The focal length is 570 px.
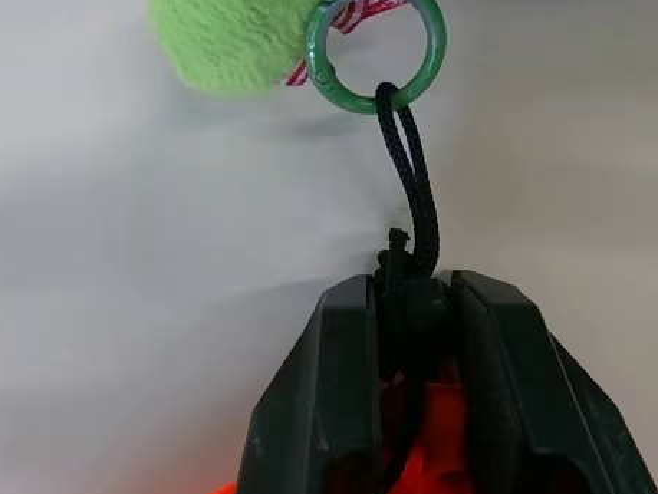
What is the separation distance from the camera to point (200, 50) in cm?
10.5

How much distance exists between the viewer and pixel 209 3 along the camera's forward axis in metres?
0.100

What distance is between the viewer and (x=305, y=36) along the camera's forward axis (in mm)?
100

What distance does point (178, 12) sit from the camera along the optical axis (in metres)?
0.103

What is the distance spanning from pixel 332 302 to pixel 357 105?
0.040m

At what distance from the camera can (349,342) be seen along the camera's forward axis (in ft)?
0.236

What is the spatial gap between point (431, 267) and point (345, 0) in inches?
1.87

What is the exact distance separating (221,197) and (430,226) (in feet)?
0.155

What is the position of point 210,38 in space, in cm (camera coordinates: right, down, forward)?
(-2.1, -3.7, 10.3)

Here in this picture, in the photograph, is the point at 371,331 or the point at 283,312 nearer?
the point at 371,331

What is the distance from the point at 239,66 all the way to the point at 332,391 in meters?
0.065

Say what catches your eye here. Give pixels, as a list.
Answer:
- cord [408,181]

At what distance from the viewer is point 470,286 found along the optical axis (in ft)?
0.282

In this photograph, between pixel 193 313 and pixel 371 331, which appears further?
pixel 193 313

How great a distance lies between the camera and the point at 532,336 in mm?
71

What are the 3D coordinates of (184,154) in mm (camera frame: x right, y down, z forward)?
(-31, -20, 123)

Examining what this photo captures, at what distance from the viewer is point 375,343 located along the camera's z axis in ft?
0.238
